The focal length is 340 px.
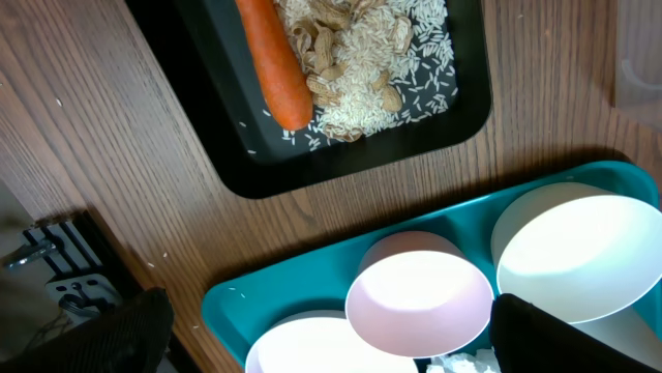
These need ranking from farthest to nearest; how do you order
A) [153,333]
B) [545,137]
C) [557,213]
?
[557,213], [545,137], [153,333]

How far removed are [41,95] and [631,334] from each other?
0.514m

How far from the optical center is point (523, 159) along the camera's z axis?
26.1 cm

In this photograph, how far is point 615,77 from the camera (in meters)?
0.229

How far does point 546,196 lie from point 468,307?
0.378ft

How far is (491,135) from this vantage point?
0.833ft

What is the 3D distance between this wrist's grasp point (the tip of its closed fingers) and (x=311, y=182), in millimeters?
153

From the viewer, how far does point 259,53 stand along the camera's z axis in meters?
0.212

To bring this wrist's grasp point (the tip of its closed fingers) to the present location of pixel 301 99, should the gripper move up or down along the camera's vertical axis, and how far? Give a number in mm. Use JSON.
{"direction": "up", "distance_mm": 92}

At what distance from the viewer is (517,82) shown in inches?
9.26

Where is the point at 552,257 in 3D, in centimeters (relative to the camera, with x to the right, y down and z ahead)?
(19.4, 6.2, 29.3)

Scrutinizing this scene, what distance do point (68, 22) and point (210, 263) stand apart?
0.732 ft

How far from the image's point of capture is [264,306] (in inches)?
13.68

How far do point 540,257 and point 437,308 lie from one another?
0.102 metres

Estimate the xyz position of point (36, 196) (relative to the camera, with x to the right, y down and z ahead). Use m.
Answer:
(-0.269, 0.008, 0.302)

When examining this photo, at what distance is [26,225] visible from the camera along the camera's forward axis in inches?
12.61

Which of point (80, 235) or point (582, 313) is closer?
point (582, 313)

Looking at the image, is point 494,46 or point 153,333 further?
point 494,46

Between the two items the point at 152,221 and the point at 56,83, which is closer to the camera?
the point at 56,83

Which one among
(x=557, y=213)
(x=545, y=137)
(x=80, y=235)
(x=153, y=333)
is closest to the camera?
(x=153, y=333)

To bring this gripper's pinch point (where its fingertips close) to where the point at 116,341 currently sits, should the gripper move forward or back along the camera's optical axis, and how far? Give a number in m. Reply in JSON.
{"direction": "back", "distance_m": 0.023}

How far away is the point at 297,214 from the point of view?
298 millimetres

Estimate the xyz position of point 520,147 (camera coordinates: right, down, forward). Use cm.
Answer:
(14.5, -3.0, 25.7)

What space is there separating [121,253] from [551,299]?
1.311ft

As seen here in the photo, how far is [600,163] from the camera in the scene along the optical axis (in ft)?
0.808

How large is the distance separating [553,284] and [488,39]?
0.216m

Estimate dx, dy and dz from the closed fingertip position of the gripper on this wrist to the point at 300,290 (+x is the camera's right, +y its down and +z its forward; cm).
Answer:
(-3.1, 6.9, 24.0)
